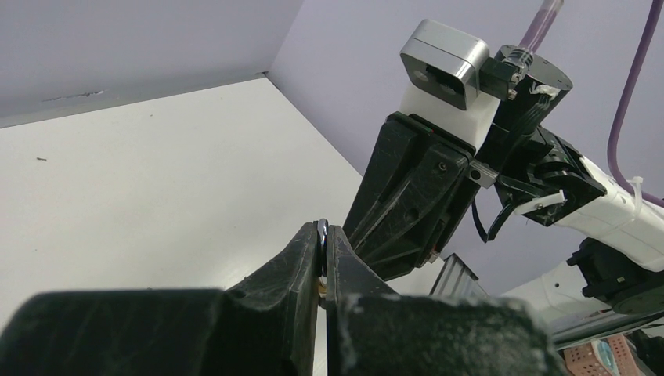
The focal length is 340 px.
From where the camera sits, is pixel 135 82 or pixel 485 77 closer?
pixel 485 77

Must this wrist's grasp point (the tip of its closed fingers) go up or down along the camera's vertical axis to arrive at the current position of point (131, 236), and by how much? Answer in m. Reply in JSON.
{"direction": "down", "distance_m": 0.051}

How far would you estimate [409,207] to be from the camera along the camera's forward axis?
20.9 centimetres

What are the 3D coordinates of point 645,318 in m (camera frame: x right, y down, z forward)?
(0.638, 0.261, 0.695)

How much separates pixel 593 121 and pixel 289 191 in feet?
2.048

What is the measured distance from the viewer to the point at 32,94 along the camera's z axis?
0.536 metres

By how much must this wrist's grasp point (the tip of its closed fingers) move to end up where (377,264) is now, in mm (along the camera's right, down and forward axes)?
(33, 32, 80)

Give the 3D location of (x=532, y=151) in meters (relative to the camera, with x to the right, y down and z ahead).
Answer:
(0.152, -0.031, 0.263)

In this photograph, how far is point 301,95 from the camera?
0.971 meters

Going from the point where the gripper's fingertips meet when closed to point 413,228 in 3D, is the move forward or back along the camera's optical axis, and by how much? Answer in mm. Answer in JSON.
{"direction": "forward", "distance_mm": 78}

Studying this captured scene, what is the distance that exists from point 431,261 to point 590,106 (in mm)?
610

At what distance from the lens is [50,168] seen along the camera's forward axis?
1.648 feet

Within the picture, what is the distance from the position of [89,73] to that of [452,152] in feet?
2.140

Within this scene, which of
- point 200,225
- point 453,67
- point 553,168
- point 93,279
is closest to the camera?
point 453,67

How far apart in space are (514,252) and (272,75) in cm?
81.0

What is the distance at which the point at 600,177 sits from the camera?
304mm

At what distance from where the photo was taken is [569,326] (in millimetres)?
797

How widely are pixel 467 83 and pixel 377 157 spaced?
69 mm

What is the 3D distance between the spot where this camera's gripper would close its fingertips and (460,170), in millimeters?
93

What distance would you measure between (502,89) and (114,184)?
0.572 meters

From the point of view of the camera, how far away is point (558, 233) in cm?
75.4

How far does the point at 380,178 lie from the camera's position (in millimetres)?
217

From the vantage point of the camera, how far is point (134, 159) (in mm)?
583

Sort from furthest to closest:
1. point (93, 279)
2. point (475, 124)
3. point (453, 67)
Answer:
point (93, 279) > point (475, 124) > point (453, 67)

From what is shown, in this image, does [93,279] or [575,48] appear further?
[575,48]

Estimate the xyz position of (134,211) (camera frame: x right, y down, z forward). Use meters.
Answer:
(-0.318, 0.030, 0.530)

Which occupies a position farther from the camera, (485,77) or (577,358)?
(577,358)
